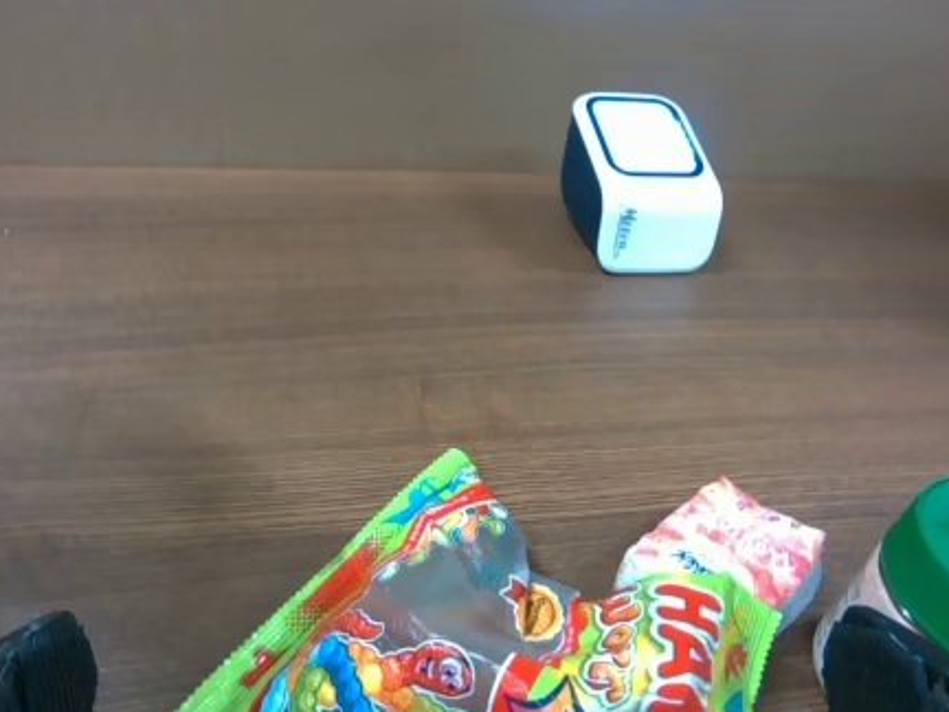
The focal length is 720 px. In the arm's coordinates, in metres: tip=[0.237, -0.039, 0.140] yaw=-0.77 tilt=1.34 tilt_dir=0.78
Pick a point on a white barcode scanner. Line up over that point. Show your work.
White barcode scanner: at (644, 198)
Where the gripper would land: below the picture
Gap right in the picture ~ 0.126 m
Gap up in the picture ~ 0.393 m
Picture right, in the arm's axes = (cos(yaw), sin(yaw)) = (cos(-0.77), sin(-0.77)) = (0.718, -0.696)
Picture up, in the arm's axes = (-sin(yaw), cos(yaw)) = (0.696, 0.718)
Move = gap right * picture right + gap up * picture up = 0.126 * (0.718, -0.696) + 0.393 * (0.696, 0.718) = (0.364, 0.194) m
New position = tip + move = (0.237, -0.039) + (0.364, 0.194) = (0.601, 0.155) m
Distance to move = sqrt(0.364**2 + 0.194**2) = 0.412 m
Lined up to begin with (within 0.02 m)? 0.412 >= 0.02, so no
